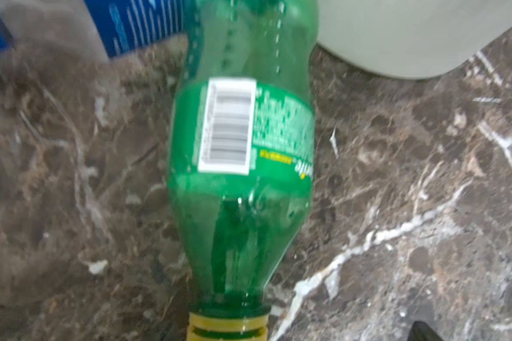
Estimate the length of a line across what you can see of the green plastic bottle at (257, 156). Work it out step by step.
Physical size ≈ 5.1 cm
Endpoints: (170, 152), (312, 159)
Size in pixels = √((312 - 170)² + (159 - 152)²) = 142 px
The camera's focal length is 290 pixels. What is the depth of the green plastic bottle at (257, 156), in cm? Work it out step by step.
Distance = focal length · physical size / size in pixels = 290 · 5.1 / 142 = 10.4 cm
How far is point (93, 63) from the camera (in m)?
0.15
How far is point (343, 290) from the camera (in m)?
0.15
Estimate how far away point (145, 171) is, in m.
0.14
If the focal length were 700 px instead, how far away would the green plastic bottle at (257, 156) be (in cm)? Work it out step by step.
Distance = focal length · physical size / size in pixels = 700 · 5.1 / 142 = 25.1 cm
